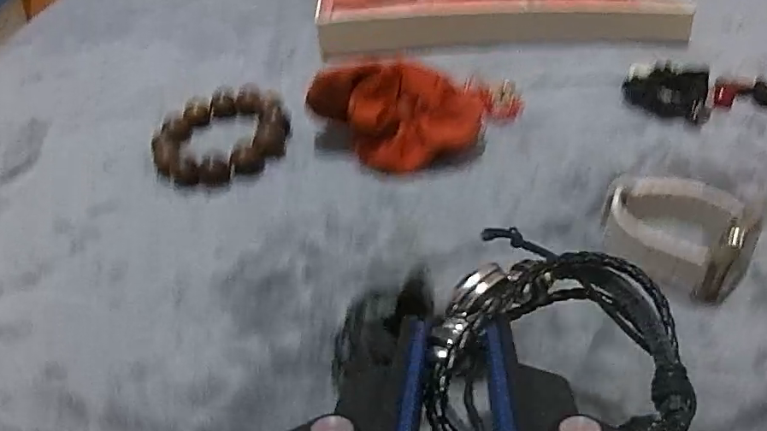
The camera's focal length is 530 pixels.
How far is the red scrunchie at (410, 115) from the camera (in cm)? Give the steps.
Physical size ≈ 6.0 cm
Edges: (392, 62), (398, 173)
Apparent size = √((398 - 392)² + (173 - 62)²) = 111 px
Depth = focal length × physical size / apparent size = 530 × 6.0 / 111 = 28.6 cm
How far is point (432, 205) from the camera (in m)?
0.264
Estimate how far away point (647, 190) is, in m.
0.250
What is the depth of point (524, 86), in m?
0.361
